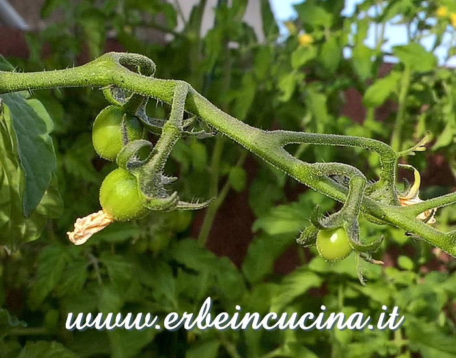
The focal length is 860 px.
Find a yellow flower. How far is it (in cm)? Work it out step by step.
Pixel: (415, 198)
Edges: (403, 165), (428, 223)
Apparent span = √((428 − 403)² + (223 − 165)²) = 63 px
Actual span ≈ 1.3 cm
Depth = focal length × actual span / apparent span = 860 × 1.3 / 63 = 17.7 cm
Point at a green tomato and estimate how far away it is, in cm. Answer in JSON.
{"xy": [113, 131], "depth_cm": 16.8}
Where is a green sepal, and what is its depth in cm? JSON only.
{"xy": [133, 155], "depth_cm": 15.7}
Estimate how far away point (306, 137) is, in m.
0.156
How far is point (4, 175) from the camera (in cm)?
19.9
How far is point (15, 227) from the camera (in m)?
0.209
